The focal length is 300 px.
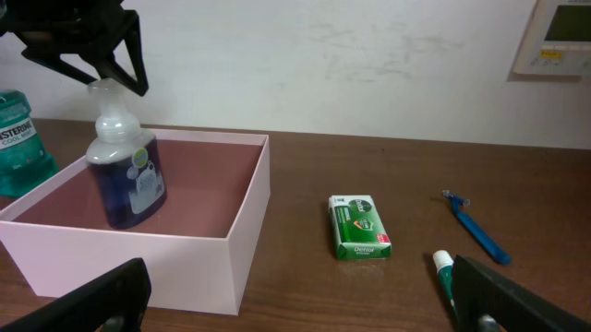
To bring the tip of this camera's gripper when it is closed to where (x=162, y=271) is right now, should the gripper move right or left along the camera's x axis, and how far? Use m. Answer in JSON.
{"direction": "left", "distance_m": 0.104}

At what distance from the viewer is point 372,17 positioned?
515mm

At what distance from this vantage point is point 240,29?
1.789ft

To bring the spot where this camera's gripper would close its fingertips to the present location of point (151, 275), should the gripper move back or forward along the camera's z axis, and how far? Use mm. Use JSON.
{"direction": "forward", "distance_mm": 146}

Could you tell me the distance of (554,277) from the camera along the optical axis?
0.31 metres

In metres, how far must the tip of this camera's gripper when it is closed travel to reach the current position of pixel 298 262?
0.23

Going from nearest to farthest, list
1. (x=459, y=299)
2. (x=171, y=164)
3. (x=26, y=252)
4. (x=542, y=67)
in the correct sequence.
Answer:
(x=459, y=299) → (x=26, y=252) → (x=171, y=164) → (x=542, y=67)

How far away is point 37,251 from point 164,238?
11.7 centimetres

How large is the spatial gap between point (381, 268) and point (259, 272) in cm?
12.9

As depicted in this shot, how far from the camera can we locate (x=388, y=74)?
55.9 centimetres

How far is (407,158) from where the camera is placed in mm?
541

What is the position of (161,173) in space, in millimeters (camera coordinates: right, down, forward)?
(-169, 11, 382)

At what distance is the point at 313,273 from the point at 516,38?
528 millimetres

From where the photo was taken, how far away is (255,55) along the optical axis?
0.57 metres

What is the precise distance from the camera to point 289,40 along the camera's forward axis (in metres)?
0.55

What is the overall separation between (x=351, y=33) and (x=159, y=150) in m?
0.38

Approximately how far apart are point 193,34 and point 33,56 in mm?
334

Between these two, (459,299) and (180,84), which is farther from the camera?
(180,84)

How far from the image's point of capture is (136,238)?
221 millimetres

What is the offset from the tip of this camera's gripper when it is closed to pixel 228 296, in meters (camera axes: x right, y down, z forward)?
(-0.053, 0.074, 0.152)

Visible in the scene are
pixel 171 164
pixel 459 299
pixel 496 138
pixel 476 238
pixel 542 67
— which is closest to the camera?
pixel 459 299

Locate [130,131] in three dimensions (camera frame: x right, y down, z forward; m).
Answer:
(-0.175, -0.036, 0.322)

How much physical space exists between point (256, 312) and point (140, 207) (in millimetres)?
194

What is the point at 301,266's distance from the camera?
1.032ft

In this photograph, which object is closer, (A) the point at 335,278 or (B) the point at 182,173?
(A) the point at 335,278

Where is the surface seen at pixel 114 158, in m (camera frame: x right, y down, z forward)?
(-0.188, -0.007, 0.315)
